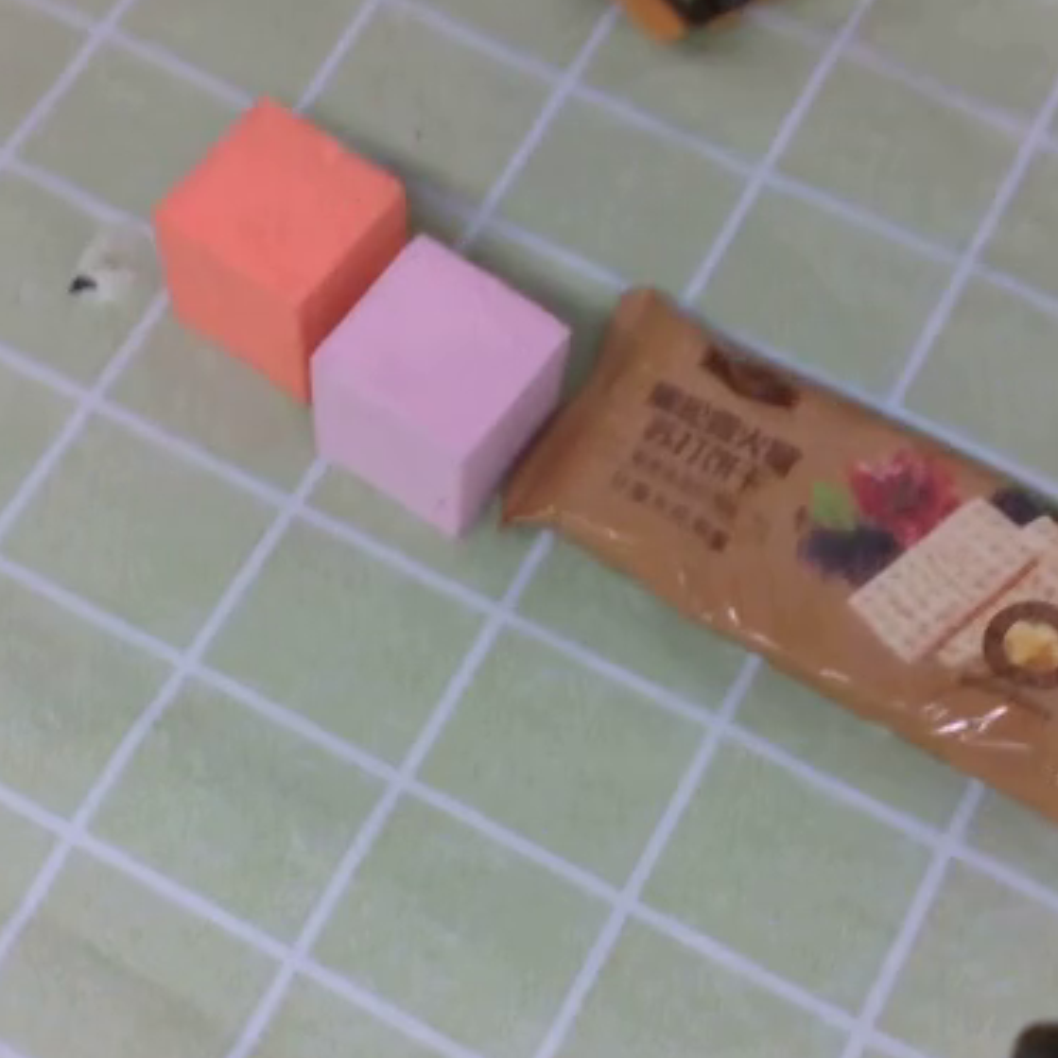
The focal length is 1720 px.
Vertical direction of the brown biscuit packet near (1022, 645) from the orange block near (276, 234) in the frame: down
Carrying the orange block near (276, 234) to the brown biscuit packet means a horizontal move to the right in the frame.
With the orange block near (276, 234) as the reference, the pink block near (441, 370) lies to the right in the picture.
The vertical direction in the picture that takes the pink block near (441, 370) to the brown biscuit packet is down.
